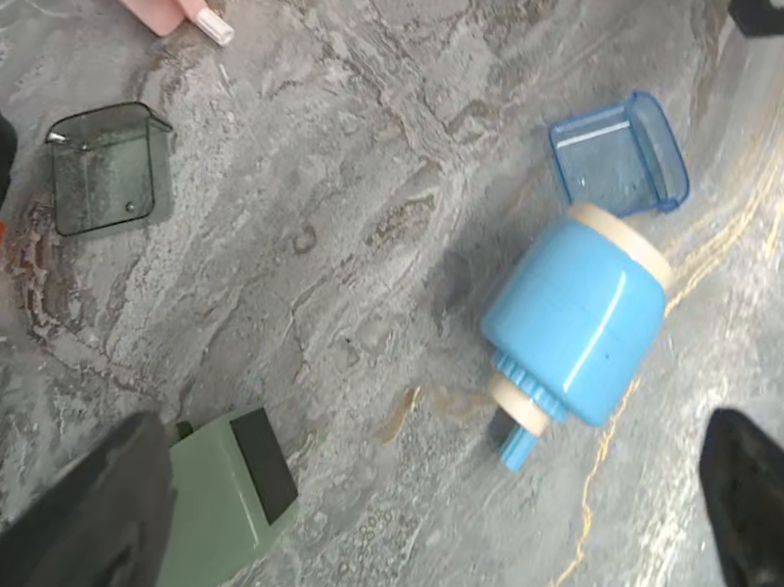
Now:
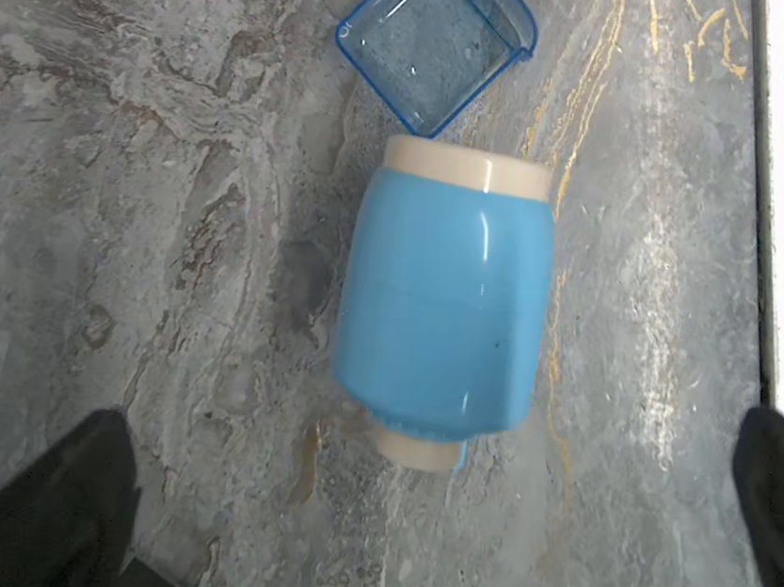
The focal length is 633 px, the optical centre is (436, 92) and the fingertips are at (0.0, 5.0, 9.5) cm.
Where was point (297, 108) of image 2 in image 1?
[495, 167]
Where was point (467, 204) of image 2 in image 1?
[617, 260]
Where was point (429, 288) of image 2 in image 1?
[575, 295]
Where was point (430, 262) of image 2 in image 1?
[581, 280]
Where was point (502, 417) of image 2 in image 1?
[589, 410]
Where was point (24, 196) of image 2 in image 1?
[299, 133]
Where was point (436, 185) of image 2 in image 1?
[600, 238]
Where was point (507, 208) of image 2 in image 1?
[640, 277]
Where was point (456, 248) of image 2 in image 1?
[601, 282]
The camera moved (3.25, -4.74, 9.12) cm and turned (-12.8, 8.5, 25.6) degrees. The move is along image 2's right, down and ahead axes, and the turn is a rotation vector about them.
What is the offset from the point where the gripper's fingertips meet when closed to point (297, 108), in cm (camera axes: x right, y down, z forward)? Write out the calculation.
Same point in image 1: (495, 167)
Lens distortion: small
With the camera's turn undone = (495, 167) rotated by (12.8, -8.5, -25.6) degrees = (399, 17)
Parallax in x = 399 - 297 = 102 px
Pixels from centre = 399 - 436 = -37 px
Depth = (focal length * move right - pixels from centre * move ahead) / parallax = (633 * 3.25 - (-37) * 9.12) / 102 = (2057.25 - (-337.44)) / 102 = 2394.69 / 102 = 23.5 cm
Right of the camera = (x - centre x) * depth / focal length = (297 - 436) * 23.5 / 633 = -5.2 cm
Down from the camera = (y - centre y) * depth / focal length = (108 - 92) * 23.5 / 633 = 0.6 cm
Offset = (right, down, depth) - fingertips = (-5.2, 0.6, 23.5) - (0.0, 5.0, 9.5) = (-5.2, -4.4, 14.0) cm
Between the fingers? no
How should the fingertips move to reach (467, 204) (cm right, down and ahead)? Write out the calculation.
Same point in image 1: (617, 260)
Lens distortion: small
With the camera's turn undone = (617, 260) rotated by (12.8, -8.5, -25.6) degrees = (540, 47)
Parallax in y = 47 - 204 = -157 px
Pixels from centre = 47 - 92 = -45 px
Depth = (focal length * move down - pixels from centre * move ahead) / parallax = (633 * (-4.74) - (-45) * 9.12) / (-157) = (-3000.42 - (-410.4)) / (-157) = -2590.02 / (-157) = 16.5 cm
Right of the camera: about 0.8 cm
Down from the camera: about 2.7 cm
Offset = (right, down, depth) - fingertips = (0.8, 2.7, 16.5) - (0.0, 5.0, 9.5) = (0.8, -2.3, 7.0) cm
Between the fingers? no
